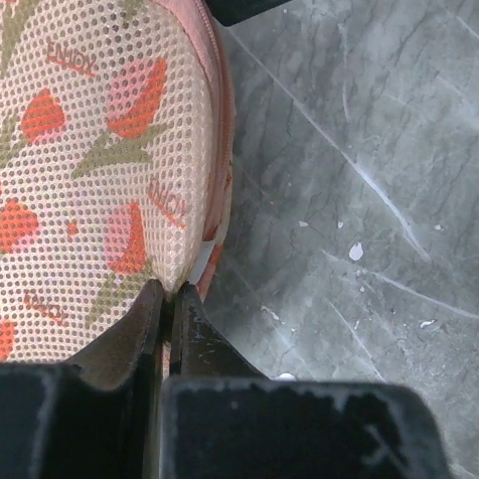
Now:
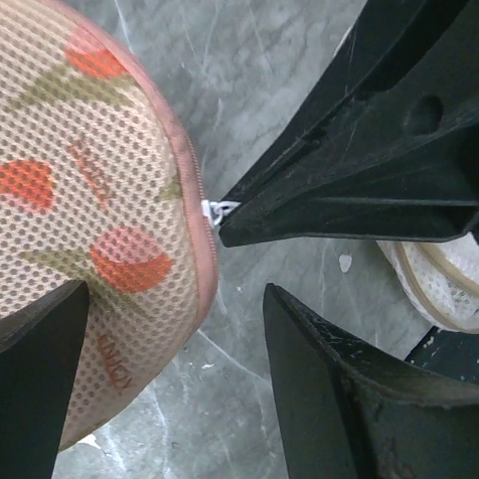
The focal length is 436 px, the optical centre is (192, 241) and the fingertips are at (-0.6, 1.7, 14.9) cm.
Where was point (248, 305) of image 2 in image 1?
[456, 242]
